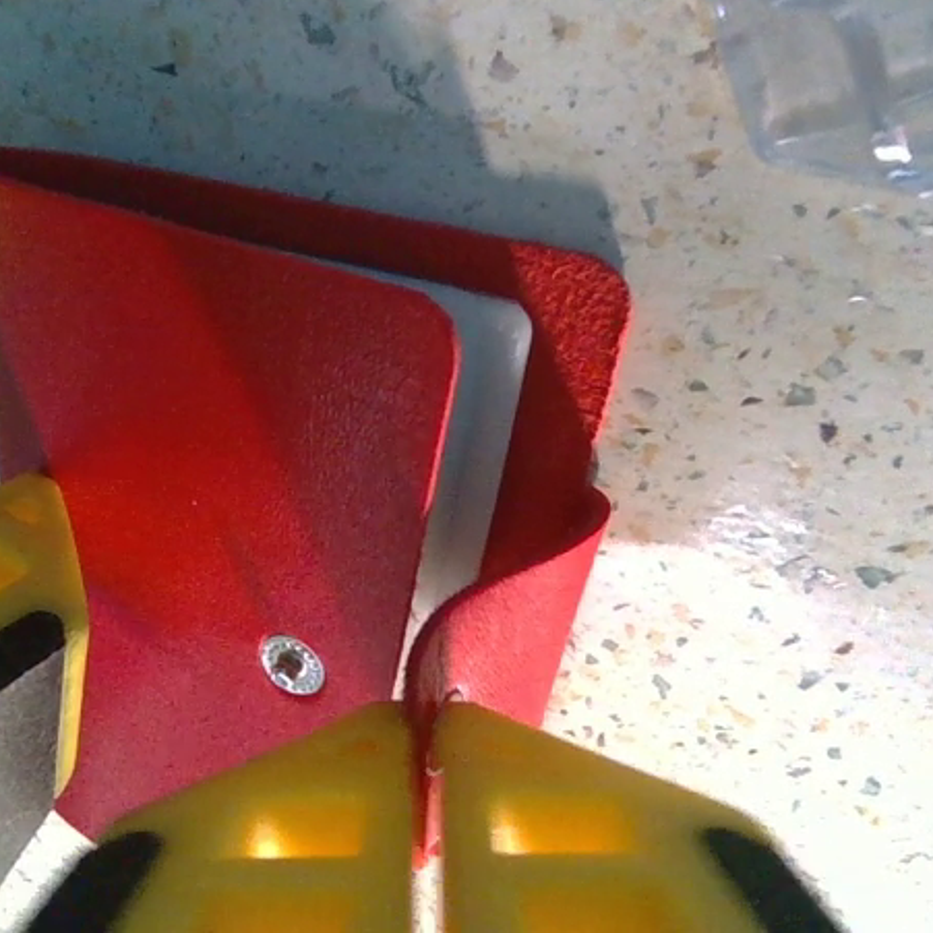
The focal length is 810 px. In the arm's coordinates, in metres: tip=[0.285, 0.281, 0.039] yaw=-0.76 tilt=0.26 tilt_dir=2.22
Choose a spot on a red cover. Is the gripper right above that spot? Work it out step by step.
Red cover: pixel (230, 400)
Where the gripper would land: (476, 602)
Error right in the picture ~ -0.027 m
Error up in the picture ~ 0.035 m
Picture right, in the arm's axes = (cos(yaw), sin(yaw)) = (cos(-0.76), sin(-0.76)) = (0.725, -0.689)
Picture up, in the arm's axes = (-sin(yaw), cos(yaw)) = (0.689, 0.725)
Move = error right * picture right + error up * picture up = -0.027 * (0.725, -0.689) + 0.035 * (0.689, 0.725) = (0.005, 0.044) m
Target = tip + move = (0.285, 0.281) + (0.005, 0.044) = (0.290, 0.325) m
Length of the move = sqrt(0.005**2 + 0.044**2) = 0.044 m
Lined up (within 0.02 m)? 0.044 >= 0.02, so no
